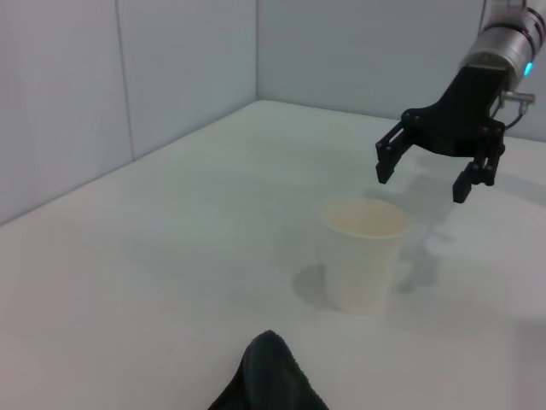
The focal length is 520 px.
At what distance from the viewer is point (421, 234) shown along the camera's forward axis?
1.891ft

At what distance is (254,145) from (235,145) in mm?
29

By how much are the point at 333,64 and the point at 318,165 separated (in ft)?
1.030

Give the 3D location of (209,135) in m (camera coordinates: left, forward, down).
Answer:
(0.095, 0.854, -0.118)

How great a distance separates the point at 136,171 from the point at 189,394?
40.7 cm

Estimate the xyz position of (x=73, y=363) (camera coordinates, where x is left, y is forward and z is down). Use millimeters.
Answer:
(141, 382, 114)

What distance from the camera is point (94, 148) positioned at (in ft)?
2.168

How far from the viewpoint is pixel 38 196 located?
0.595 m

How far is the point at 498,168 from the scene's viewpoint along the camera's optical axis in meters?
0.763

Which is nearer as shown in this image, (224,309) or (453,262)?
(224,309)

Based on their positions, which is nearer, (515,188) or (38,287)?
(38,287)

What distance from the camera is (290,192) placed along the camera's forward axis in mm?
661

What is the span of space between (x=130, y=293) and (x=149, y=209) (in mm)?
164

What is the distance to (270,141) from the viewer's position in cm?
83.8

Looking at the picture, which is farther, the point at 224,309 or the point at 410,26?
the point at 410,26

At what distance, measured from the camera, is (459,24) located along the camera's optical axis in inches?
34.02

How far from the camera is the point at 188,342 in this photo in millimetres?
406

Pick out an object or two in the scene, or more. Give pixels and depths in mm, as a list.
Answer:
- white paper cup (363,266): 417 mm
